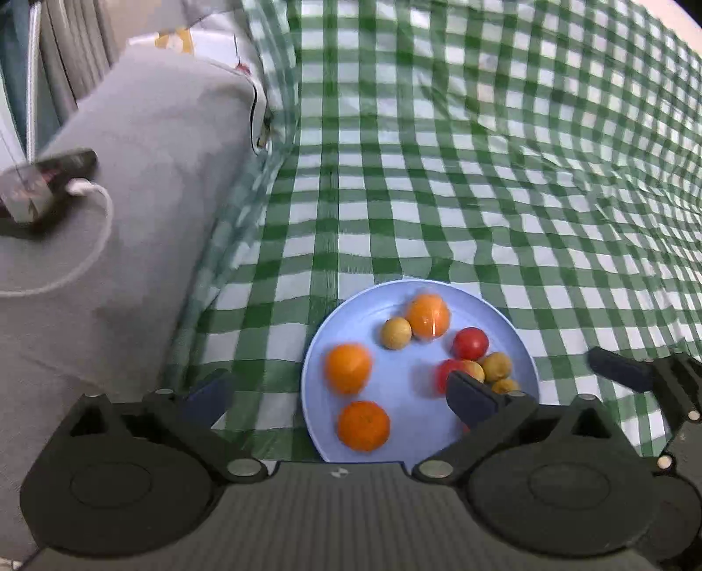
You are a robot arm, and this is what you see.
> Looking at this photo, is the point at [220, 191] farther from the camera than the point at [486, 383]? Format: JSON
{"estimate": true}
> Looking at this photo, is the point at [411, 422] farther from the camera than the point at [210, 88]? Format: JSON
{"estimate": false}
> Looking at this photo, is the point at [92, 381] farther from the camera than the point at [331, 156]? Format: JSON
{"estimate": false}
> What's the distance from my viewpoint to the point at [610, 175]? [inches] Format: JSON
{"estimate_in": 17.6}
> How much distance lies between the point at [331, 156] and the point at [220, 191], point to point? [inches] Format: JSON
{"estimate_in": 7.4}
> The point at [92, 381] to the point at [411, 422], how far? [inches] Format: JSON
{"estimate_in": 8.8}
